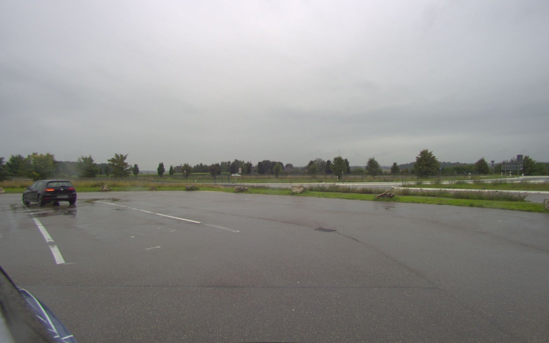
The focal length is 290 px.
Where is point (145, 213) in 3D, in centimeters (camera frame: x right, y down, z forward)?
(-520, 173, 1191)

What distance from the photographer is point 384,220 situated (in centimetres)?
837

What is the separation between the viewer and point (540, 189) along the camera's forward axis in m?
24.5

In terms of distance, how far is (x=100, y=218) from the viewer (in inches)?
417

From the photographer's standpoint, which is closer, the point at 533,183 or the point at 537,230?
the point at 537,230

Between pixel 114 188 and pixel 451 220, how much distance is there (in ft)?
103

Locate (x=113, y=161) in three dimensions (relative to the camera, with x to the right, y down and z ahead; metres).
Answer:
(-40.54, -2.22, 73.86)

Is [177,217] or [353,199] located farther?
[353,199]

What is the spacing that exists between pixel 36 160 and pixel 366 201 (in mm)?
67013

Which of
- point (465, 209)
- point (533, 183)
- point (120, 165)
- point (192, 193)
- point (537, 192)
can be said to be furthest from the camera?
point (120, 165)

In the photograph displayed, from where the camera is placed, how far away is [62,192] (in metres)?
16.0

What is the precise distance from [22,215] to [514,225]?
55.6ft

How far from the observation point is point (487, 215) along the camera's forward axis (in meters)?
8.25

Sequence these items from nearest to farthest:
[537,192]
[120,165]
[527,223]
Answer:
[527,223], [537,192], [120,165]

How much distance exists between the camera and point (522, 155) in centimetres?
3654

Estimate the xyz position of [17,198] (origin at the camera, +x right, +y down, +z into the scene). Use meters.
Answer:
(-21.00, 2.28, 23.65)

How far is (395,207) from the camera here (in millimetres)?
10742

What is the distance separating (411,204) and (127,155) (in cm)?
7941

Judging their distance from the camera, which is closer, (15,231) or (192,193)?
(15,231)

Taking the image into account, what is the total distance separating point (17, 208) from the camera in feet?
51.5

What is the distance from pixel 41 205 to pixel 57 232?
10.1 m

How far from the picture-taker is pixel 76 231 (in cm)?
792

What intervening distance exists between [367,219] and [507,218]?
12.2 feet
